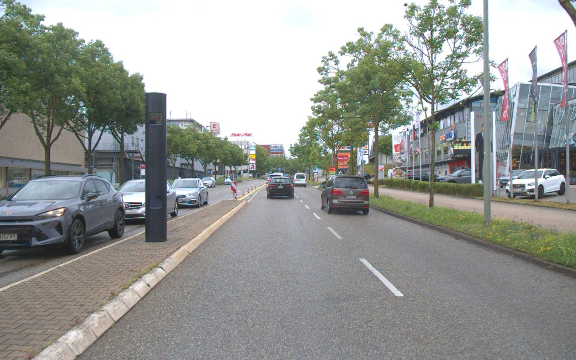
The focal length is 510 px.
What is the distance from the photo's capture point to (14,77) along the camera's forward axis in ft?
86.2

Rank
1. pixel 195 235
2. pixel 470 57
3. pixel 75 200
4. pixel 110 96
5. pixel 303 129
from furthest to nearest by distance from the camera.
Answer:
pixel 303 129
pixel 110 96
pixel 470 57
pixel 195 235
pixel 75 200

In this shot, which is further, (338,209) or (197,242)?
(338,209)

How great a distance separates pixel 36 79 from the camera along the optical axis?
27.6 metres

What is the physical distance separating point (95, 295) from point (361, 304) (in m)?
3.16

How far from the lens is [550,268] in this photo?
28.9ft

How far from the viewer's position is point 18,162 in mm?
53117

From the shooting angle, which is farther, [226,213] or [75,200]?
[226,213]

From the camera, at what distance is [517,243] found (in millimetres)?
10737

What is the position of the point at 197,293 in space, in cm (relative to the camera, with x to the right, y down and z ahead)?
(-118, 142, 665)

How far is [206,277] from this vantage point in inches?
302

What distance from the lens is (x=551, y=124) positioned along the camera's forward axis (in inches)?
2095

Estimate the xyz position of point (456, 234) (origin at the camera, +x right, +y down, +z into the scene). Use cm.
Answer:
(460, 141, 1377)

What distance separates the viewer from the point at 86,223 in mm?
10483

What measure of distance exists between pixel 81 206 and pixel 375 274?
19.8ft

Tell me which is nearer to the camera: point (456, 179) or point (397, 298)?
point (397, 298)

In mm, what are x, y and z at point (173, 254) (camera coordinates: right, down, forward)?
(-2076, 1295, 9245)

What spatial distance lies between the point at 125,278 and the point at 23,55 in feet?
86.4

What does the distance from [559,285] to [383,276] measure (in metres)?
2.54

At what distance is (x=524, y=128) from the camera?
174 feet

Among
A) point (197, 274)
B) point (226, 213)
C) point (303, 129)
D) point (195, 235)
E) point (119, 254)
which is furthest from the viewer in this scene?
point (303, 129)

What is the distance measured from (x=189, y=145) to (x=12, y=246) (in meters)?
62.9

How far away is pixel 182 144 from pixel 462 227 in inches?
2371
